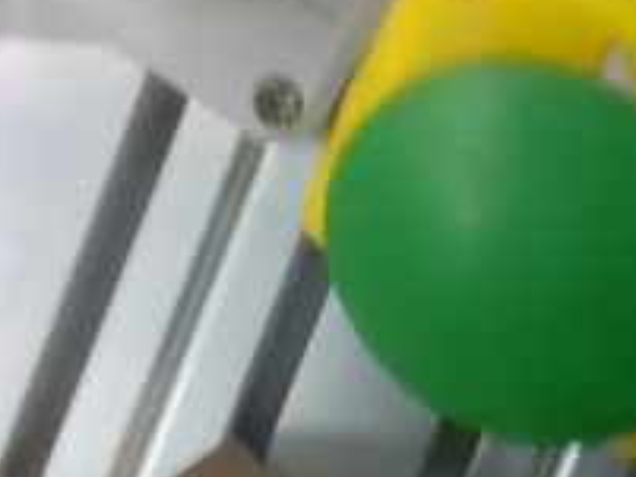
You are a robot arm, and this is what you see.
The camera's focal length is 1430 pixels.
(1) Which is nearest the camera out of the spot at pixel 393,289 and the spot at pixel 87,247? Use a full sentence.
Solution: Of the spot at pixel 393,289 and the spot at pixel 87,247, nearest the camera position is the spot at pixel 393,289.
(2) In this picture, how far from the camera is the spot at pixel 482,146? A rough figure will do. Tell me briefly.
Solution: The depth of the spot at pixel 482,146 is 198 millimetres.
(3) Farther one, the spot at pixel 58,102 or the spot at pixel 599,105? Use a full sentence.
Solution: Checking the spot at pixel 58,102 against the spot at pixel 599,105, the farther from the camera turns out to be the spot at pixel 58,102.
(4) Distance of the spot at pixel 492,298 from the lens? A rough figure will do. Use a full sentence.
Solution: The photo places the spot at pixel 492,298 at a depth of 203 millimetres.
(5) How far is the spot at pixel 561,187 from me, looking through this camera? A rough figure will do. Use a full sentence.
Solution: From where the picture was taken, the spot at pixel 561,187 is about 195 millimetres away.
